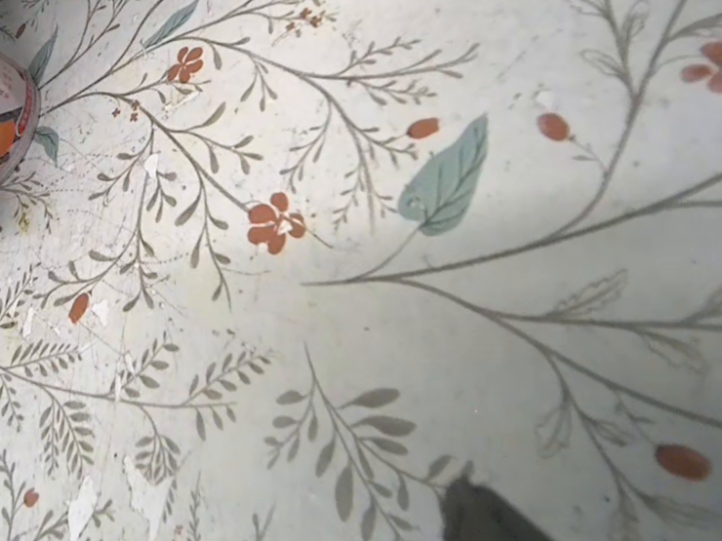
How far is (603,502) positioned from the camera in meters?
0.164

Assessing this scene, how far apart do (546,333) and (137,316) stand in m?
0.118

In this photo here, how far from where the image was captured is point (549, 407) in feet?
0.560

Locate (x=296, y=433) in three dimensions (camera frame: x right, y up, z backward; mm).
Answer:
(-19, -40, -187)

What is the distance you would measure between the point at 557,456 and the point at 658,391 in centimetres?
2.3

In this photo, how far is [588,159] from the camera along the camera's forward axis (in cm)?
18.1

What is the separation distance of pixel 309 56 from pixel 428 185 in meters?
0.060

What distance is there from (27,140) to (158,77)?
73 mm

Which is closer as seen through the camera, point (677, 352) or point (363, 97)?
point (677, 352)

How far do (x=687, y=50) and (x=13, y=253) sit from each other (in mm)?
224

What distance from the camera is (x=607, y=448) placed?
0.166m

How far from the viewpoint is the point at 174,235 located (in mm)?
218

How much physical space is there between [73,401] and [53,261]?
0.172 ft

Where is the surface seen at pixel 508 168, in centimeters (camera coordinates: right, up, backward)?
(3.4, 2.5, -18.7)

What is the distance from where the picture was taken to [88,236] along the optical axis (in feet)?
0.760

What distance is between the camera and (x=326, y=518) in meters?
0.180

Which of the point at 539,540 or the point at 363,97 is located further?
the point at 363,97

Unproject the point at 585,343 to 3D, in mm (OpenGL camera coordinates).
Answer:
(44, -13, -172)

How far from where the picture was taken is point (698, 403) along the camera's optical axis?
0.163 metres

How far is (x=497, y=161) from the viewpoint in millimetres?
188

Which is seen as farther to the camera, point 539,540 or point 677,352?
point 677,352

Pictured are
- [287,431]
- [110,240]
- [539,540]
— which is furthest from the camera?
[110,240]

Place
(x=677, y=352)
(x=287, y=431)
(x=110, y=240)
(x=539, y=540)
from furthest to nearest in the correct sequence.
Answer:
(x=110, y=240)
(x=287, y=431)
(x=677, y=352)
(x=539, y=540)
